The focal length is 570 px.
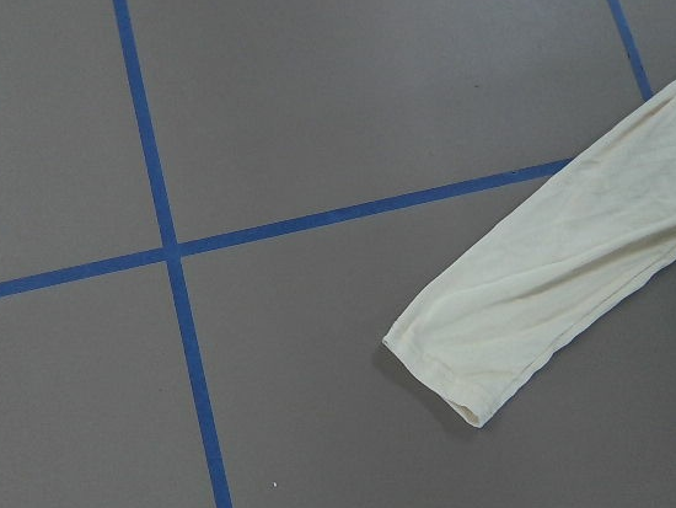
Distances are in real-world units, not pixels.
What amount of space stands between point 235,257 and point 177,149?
9.2cm

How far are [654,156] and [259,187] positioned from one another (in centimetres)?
31.5

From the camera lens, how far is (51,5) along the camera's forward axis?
1.452ft

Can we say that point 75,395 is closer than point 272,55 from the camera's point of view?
Yes

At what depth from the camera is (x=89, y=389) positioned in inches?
15.12

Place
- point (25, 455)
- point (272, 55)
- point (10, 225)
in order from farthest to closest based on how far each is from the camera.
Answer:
point (272, 55) > point (10, 225) > point (25, 455)

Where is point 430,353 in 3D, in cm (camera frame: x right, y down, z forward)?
(6.6, 7.1, 40.3)

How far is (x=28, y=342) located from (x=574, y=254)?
0.39 m

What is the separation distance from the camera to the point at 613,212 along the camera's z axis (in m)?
0.44

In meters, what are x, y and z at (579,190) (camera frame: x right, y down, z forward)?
(0.188, -0.050, 0.442)

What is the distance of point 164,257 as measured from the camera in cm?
40.8

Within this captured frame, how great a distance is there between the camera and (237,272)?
16.13 inches

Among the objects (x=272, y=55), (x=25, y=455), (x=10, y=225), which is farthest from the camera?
(x=272, y=55)

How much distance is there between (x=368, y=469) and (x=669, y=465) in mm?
221

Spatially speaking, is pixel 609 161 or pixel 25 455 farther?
pixel 609 161

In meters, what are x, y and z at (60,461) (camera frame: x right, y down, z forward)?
(-0.180, 0.135, 0.373)

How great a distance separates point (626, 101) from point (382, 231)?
0.24m

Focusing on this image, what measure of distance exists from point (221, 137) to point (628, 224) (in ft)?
1.04

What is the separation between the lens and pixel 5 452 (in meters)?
0.37

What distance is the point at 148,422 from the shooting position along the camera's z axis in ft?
1.25

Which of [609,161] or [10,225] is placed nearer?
[10,225]

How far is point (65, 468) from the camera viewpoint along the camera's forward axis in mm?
372

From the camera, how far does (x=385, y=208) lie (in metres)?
0.43
